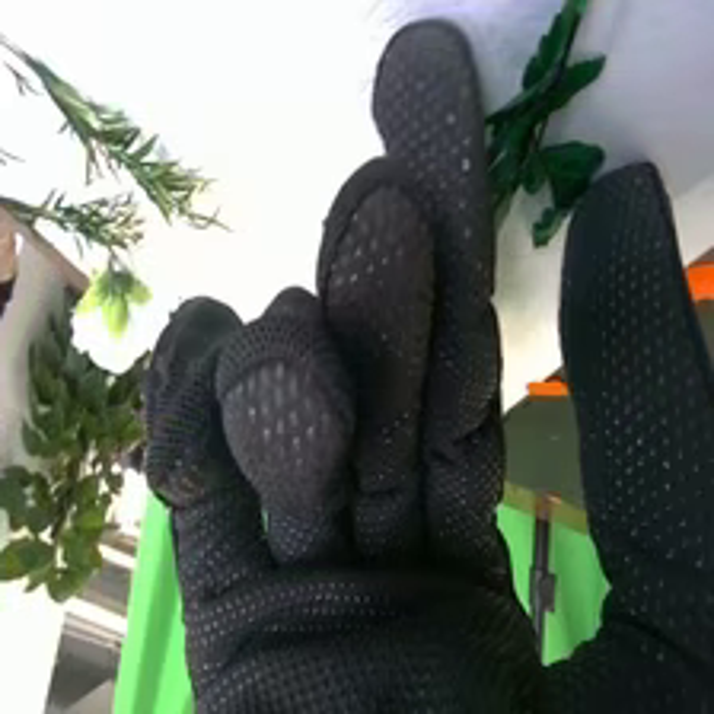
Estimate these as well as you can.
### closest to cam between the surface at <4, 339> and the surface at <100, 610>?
surface at <4, 339>

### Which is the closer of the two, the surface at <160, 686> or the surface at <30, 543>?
surface at <160, 686>

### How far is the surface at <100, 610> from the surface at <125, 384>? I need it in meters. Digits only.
2.01

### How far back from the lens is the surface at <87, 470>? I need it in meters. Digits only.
2.68

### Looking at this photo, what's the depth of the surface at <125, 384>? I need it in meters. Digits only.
2.70

